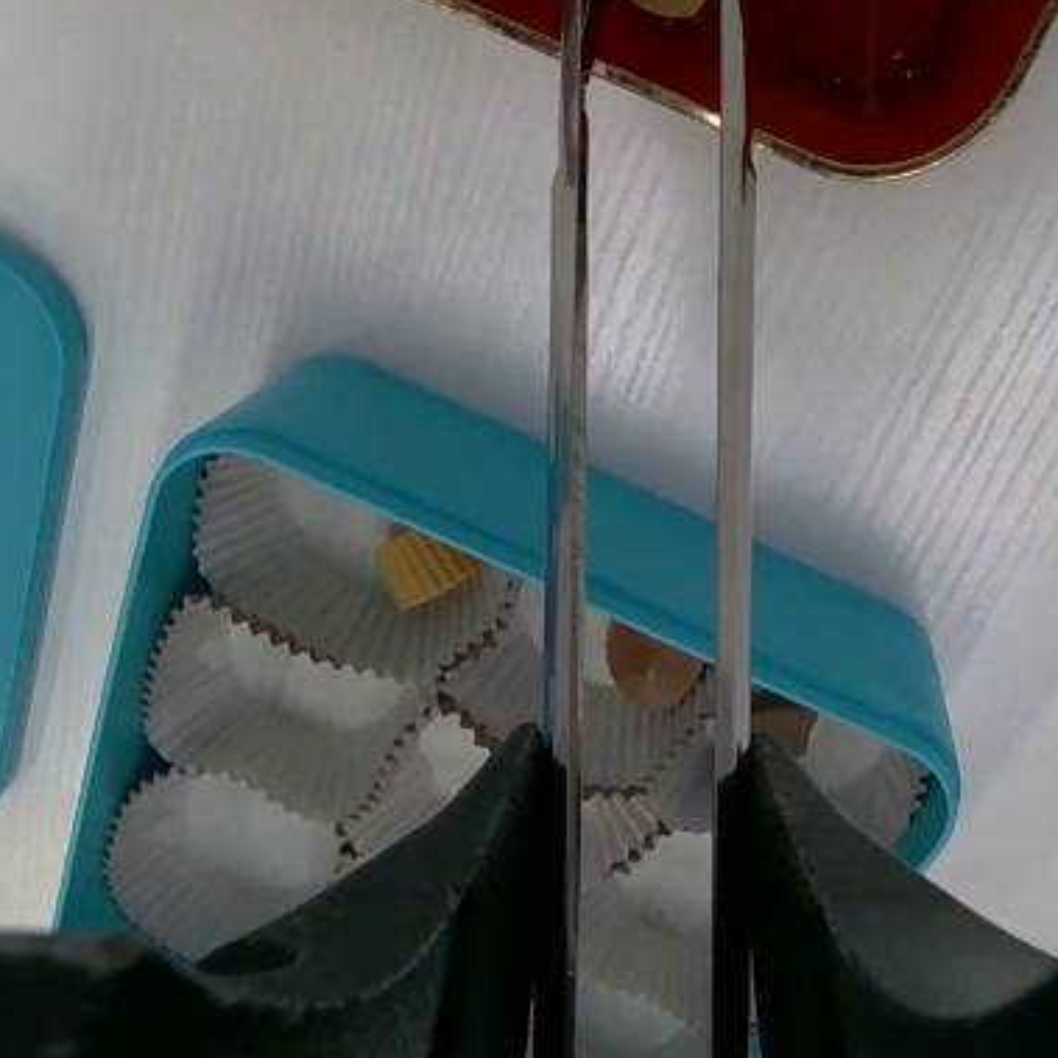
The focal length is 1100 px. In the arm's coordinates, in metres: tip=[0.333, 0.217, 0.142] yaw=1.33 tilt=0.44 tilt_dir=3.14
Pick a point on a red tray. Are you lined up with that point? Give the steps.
Red tray: pixel (889, 48)
Where the gripper would land: (713, 460)
Offset right in the image ≈ 0.034 m
Offset up in the image ≈ 0.089 m
Image right, in the arm's axes = (cos(yaw), sin(yaw)) = (cos(1.33), sin(1.33)) = (0.238, 0.971)
Image up, in the arm's axes = (-sin(yaw), cos(yaw)) = (-0.971, 0.238)
Move = offset right * image right + offset up * image up = 0.034 * (0.238, 0.971) + 0.089 * (-0.971, 0.238) = (-0.078, 0.054) m
New position = tip + move = (0.333, 0.217) + (-0.078, 0.054) = (0.255, 0.271) m
Distance to move = sqrt((-0.078)^2 + 0.054^2) = 0.095 m
Lined up (within 0.02 m)? 0.095 >= 0.02, so no
